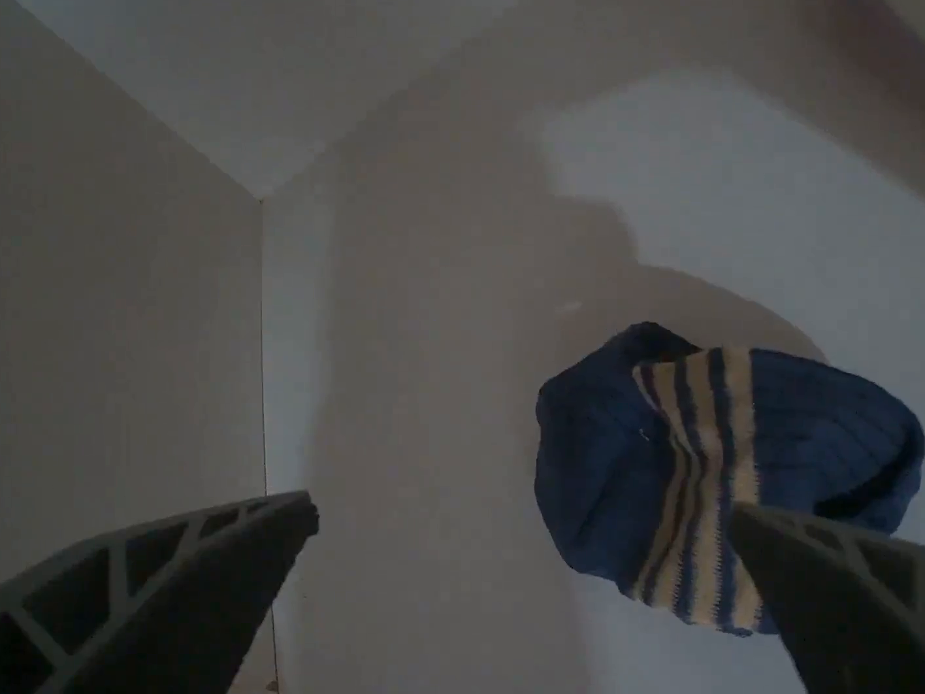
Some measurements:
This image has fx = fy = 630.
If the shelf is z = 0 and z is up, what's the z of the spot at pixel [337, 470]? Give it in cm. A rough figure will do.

Approximately 0 centimeters

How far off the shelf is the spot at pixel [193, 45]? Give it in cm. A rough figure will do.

Approximately 13 centimeters

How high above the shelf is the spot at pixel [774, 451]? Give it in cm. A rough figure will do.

Approximately 6 centimeters

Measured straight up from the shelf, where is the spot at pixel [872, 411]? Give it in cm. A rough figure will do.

Approximately 5 centimeters

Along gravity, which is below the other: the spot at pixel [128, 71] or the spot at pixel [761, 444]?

The spot at pixel [761, 444]

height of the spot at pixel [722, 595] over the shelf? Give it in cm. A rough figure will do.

Approximately 4 centimeters

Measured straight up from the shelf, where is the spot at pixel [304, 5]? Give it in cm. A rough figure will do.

Approximately 10 centimeters

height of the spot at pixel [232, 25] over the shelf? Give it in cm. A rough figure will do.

Approximately 13 centimeters

